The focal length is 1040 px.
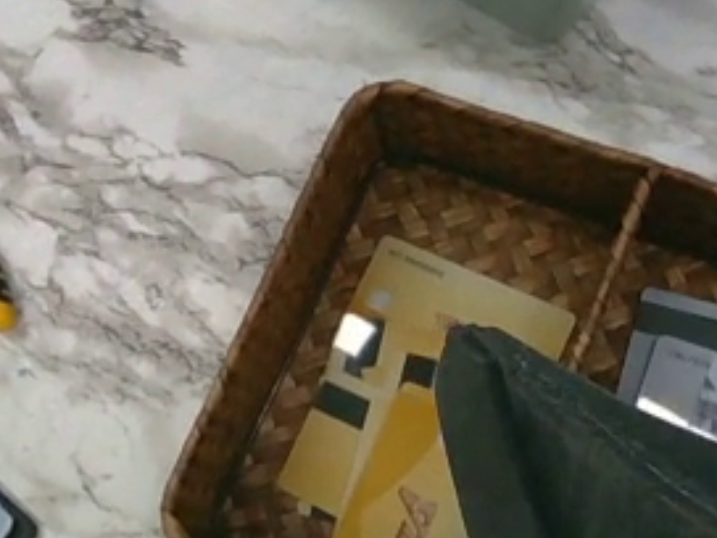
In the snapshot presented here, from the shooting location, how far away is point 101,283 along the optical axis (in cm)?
46.7

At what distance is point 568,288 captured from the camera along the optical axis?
44.2 cm

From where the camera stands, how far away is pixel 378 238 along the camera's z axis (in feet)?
1.486

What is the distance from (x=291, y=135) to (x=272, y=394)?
0.121 m

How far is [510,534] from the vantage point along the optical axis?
130 millimetres

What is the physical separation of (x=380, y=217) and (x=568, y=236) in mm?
77

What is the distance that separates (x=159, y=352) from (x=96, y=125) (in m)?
0.119

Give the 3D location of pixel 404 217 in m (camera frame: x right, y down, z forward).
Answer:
(0.019, -0.023, 0.455)

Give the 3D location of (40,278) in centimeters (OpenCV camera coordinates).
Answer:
(-14.9, 0.4, 47.1)

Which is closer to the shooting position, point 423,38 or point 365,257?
point 365,257

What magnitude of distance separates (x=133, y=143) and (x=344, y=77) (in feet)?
0.344

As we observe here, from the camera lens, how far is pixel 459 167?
0.447m

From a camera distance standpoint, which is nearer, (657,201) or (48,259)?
(657,201)

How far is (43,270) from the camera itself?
472 mm

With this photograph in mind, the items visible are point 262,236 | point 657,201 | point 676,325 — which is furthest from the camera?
point 262,236

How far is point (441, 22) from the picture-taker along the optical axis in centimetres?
48.4

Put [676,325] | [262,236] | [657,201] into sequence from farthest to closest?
1. [262,236]
2. [676,325]
3. [657,201]

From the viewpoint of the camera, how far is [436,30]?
48.4cm

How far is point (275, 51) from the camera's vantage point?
1.608 feet

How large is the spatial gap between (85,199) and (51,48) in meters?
0.087

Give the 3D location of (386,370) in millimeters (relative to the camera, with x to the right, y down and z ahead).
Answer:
(10, 41, 434)

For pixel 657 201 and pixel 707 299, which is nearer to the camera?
pixel 657 201
